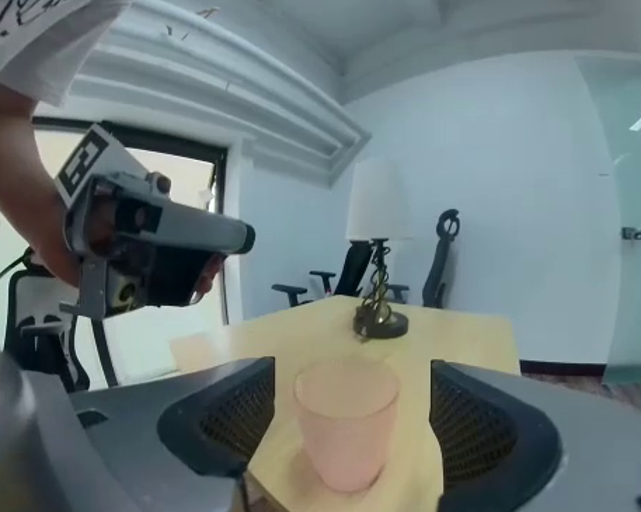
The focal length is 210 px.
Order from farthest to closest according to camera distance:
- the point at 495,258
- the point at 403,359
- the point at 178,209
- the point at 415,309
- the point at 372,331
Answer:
the point at 495,258
the point at 415,309
the point at 372,331
the point at 403,359
the point at 178,209

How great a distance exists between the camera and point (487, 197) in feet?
3.77

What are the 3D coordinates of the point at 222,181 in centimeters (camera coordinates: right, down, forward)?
(-77.4, -57.7, 156.2)

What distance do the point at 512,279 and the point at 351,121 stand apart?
5.543 feet

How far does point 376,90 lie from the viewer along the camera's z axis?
1.71m

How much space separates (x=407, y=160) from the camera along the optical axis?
5.052ft

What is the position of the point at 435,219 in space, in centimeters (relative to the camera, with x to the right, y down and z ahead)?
(84.1, -27.3, 140.9)

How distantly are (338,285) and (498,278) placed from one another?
107.6 cm

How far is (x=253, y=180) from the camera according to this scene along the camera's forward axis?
1.48 meters

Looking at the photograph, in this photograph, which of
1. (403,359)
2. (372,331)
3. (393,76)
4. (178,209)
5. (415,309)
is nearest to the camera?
(178,209)

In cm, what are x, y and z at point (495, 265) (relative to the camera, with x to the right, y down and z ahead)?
(115.6, 6.3, 113.0)

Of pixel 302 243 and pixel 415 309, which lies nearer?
pixel 415 309

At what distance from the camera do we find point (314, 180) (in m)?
1.97

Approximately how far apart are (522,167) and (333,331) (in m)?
1.57

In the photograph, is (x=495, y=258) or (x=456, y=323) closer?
(x=456, y=323)

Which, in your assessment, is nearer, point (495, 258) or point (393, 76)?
point (495, 258)

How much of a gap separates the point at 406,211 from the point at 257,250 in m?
1.34

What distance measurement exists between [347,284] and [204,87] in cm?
161.1

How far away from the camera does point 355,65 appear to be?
1892 mm

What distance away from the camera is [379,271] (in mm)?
451

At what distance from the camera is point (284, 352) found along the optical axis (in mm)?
381

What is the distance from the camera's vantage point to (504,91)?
967mm

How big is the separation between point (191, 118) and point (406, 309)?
5.335 ft
